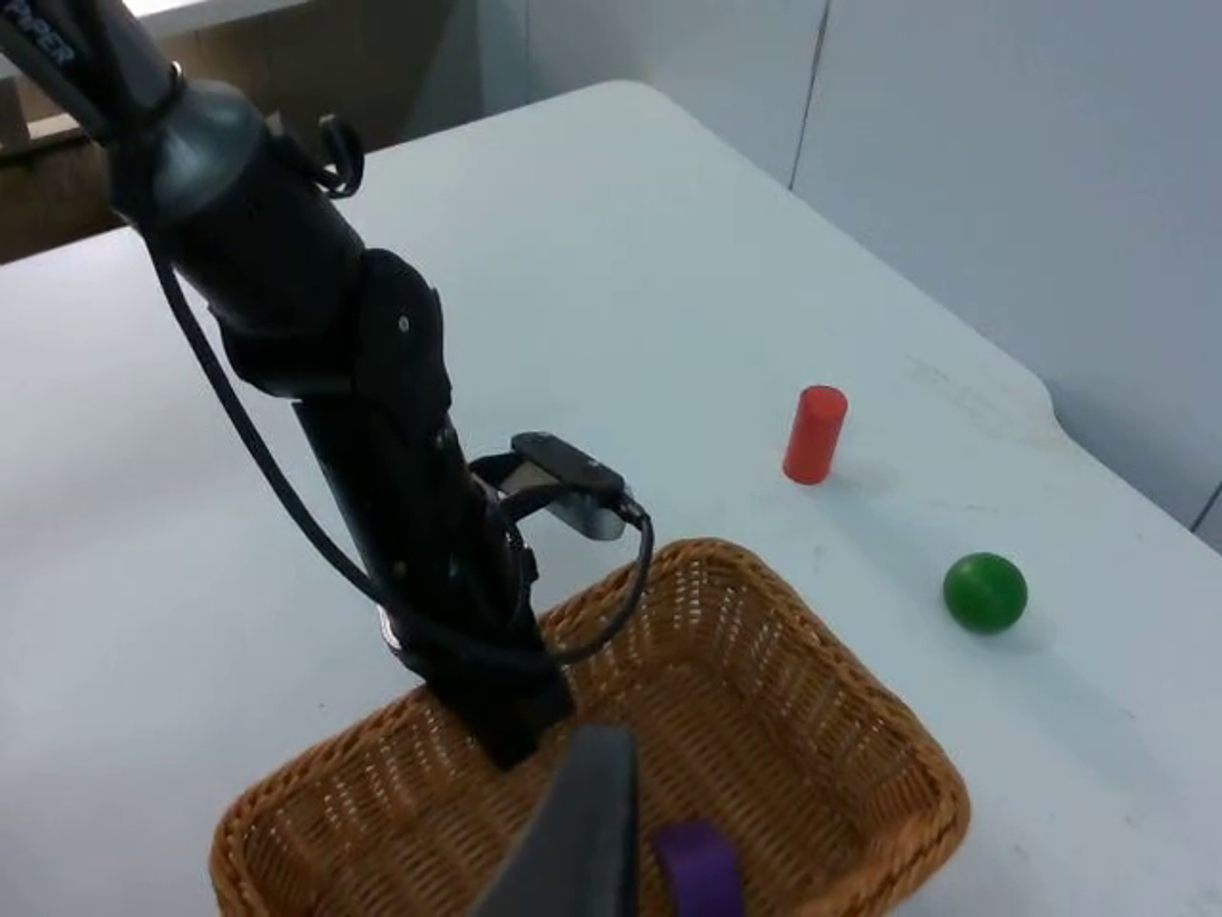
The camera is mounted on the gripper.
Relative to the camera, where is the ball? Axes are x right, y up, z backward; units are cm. 20.9, -5.5, -64.5
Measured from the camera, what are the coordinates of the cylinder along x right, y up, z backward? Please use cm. 12.6, 3.6, -70.8
